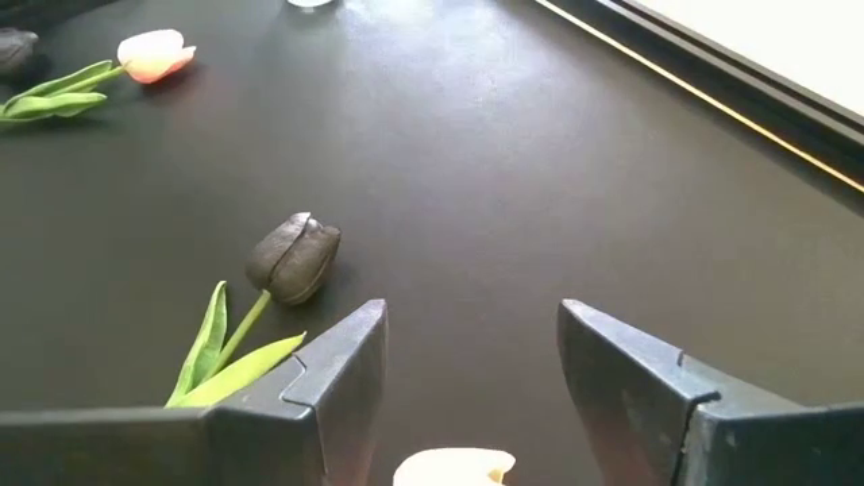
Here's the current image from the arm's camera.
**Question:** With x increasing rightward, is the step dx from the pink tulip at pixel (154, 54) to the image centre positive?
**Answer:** Yes

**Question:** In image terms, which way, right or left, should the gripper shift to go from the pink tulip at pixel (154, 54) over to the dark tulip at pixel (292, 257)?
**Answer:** Right

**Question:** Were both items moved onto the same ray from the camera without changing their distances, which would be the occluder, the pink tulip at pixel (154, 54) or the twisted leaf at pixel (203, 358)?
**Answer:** The twisted leaf

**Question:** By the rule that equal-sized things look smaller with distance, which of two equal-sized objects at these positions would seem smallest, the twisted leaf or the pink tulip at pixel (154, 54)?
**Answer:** The pink tulip

